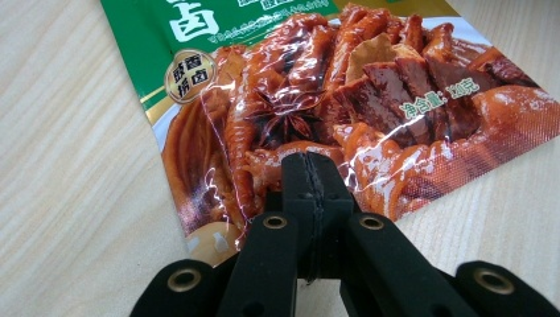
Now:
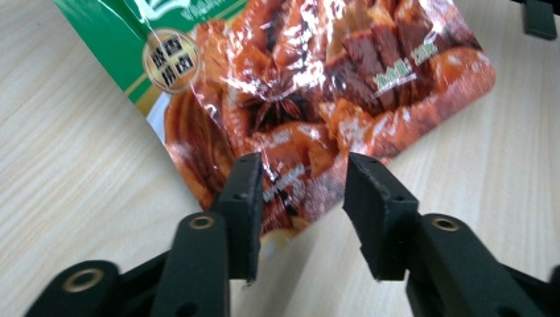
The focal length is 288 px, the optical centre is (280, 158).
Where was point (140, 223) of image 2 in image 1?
[117, 283]
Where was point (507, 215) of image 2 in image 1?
out of view
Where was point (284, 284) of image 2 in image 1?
out of view
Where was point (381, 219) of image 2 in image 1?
on the gripper
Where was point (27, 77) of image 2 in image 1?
out of view
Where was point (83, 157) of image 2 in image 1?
[51, 194]
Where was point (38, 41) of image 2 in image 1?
out of view
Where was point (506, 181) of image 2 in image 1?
out of view
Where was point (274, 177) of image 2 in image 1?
hidden
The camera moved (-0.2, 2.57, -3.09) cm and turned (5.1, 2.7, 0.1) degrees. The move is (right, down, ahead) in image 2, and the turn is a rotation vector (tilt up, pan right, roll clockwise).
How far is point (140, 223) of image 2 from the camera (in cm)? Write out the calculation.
In image 1: (117, 283)
Lens distortion: small
Corrected for the turn = (117, 283) rotated by (-5.1, -2.7, -0.1) degrees = (91, 319)
Disparity in y = 319 - 223 = 96 px
Pixels from centre = 319 - 158 = 161 px
Depth = (focal length * move down - pixels from centre * move ahead) / disparity = (288 * 2.57 - 161 * (-3.09)) / 96 = (740.16 - (-497.49)) / 96 = 1237.65 / 96 = 12.9 cm
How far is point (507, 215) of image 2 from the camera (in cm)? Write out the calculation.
In image 1: out of view, so can't triangulate
Depth by eye ~ 14.1 cm
